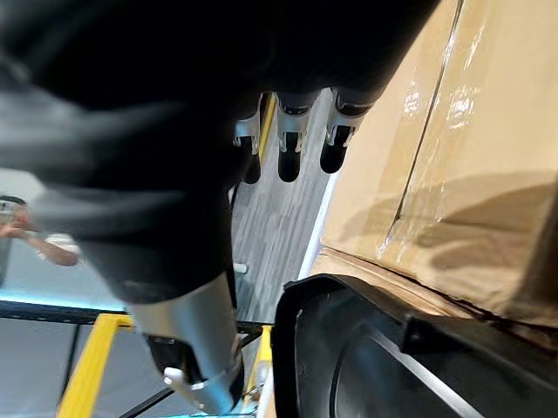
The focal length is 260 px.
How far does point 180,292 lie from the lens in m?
0.08

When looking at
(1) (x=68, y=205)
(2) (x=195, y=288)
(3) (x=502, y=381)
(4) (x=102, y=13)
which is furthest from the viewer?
(3) (x=502, y=381)

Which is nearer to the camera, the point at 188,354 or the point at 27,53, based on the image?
the point at 27,53

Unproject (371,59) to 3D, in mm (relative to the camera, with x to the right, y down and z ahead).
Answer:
(24, -36, 61)

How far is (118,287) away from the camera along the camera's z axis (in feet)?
0.25

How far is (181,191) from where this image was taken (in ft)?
0.20

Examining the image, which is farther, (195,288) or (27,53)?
(195,288)

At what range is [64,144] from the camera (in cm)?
5.0

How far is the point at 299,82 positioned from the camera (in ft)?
0.21

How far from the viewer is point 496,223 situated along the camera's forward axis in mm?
144

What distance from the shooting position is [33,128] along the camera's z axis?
0.05 meters

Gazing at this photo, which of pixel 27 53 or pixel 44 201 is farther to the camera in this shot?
pixel 44 201

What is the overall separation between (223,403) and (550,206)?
6.96 inches

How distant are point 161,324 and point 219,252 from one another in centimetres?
2.8

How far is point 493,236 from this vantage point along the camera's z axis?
14.4 cm

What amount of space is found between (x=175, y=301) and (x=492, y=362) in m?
0.13

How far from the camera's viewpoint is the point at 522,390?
0.336ft

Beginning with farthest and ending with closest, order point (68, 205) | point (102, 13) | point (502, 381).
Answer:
point (502, 381), point (68, 205), point (102, 13)

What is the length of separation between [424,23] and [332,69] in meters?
0.02

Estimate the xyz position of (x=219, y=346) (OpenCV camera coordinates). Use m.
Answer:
(-0.018, 0.047, 0.096)

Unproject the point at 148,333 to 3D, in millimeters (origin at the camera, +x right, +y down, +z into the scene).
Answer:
(-37, 36, 83)

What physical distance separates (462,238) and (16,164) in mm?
198
